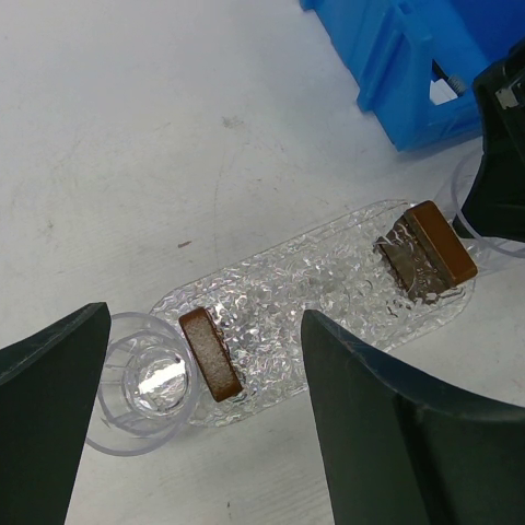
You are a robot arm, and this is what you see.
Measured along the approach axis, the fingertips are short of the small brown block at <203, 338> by 0.056 m.
